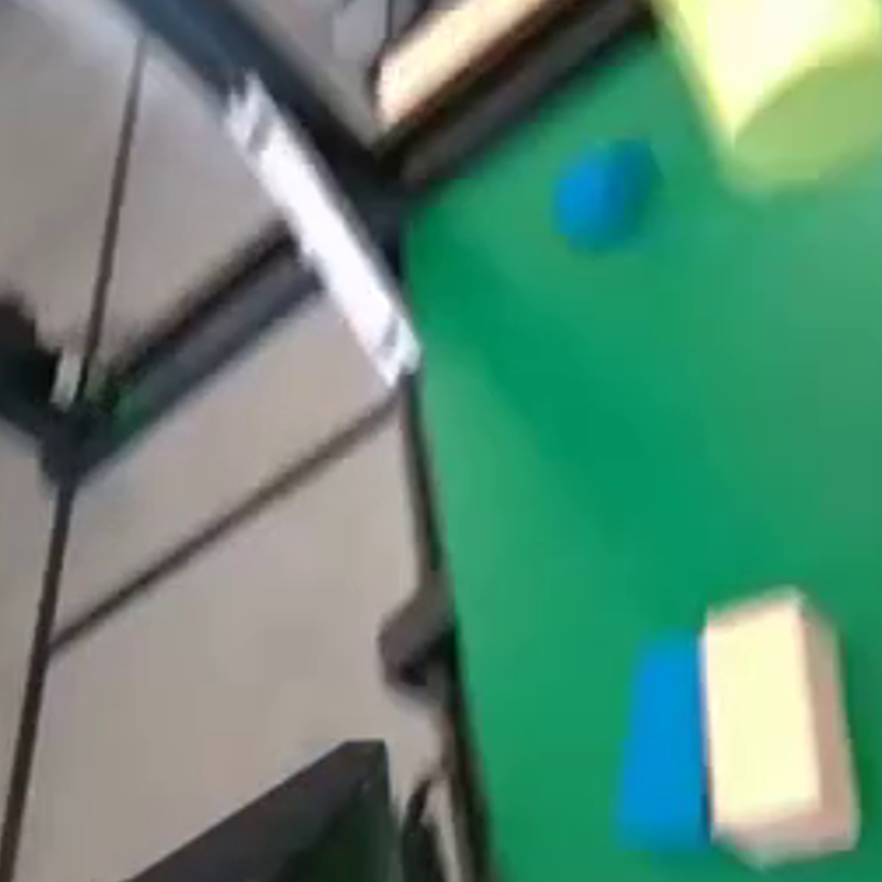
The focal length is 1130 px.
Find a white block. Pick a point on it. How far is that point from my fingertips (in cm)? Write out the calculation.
Where the fingertips would meet: at (654, 785), depth ≈ 10.9 cm
White block: at (775, 736), depth ≈ 29.1 cm
Ahead = object depth − fingertip depth = 29.1 − 10.9 = 18.2 cm
Right of the fingertips ≈ 4.9 cm
Down from the fingertips ≈ 1.8 cm
Straight-line distance = √(ahead² + right² + down²) = √(18.2² + 4.9² + 1.8²) = 18.9 cm
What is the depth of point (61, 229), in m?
3.475
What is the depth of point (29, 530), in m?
2.643
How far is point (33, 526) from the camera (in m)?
2.640
